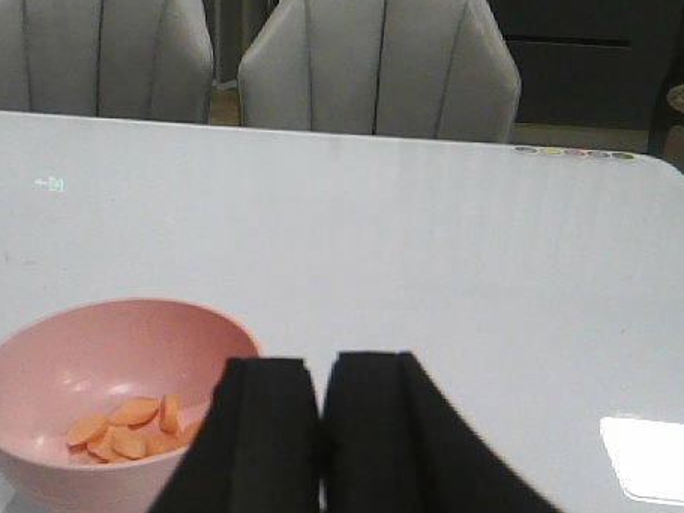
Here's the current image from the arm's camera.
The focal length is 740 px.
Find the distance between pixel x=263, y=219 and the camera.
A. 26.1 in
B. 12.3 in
A. 26.1 in
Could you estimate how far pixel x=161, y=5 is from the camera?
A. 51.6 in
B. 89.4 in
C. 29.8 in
A. 51.6 in
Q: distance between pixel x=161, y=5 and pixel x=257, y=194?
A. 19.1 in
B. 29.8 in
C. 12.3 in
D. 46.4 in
B. 29.8 in
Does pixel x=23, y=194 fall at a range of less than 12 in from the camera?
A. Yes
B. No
B. No
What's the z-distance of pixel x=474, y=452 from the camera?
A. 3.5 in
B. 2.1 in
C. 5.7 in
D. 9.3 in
A. 3.5 in
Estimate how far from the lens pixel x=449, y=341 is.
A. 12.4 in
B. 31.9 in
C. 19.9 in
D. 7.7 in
C. 19.9 in
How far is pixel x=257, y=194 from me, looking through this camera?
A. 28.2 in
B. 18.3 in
A. 28.2 in
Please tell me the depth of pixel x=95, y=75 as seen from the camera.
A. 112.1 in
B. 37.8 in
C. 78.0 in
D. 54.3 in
D. 54.3 in
